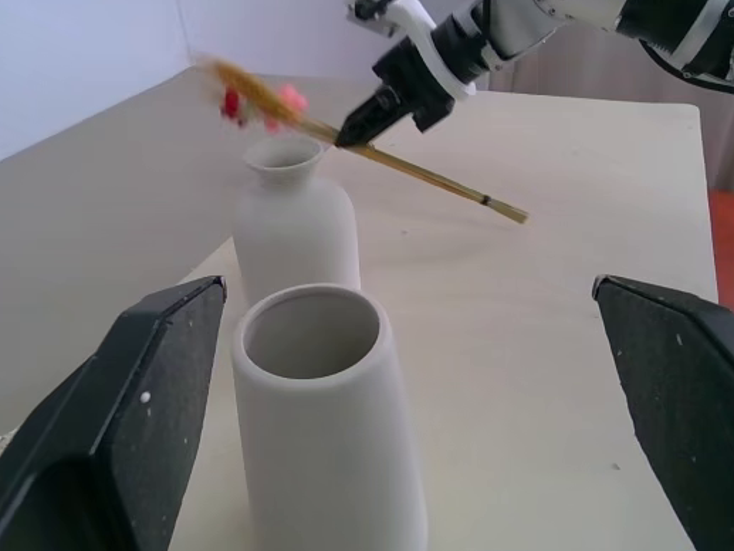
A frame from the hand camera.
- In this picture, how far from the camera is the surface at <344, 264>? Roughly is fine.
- The camera is 14 inches from the surface at <344, 264>.
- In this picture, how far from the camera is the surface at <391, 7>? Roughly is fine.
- The camera is 16 inches from the surface at <391, 7>.
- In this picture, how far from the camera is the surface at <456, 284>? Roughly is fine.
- The camera is 17 inches from the surface at <456, 284>.
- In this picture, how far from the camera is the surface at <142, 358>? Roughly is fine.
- The camera is 3 inches from the surface at <142, 358>.
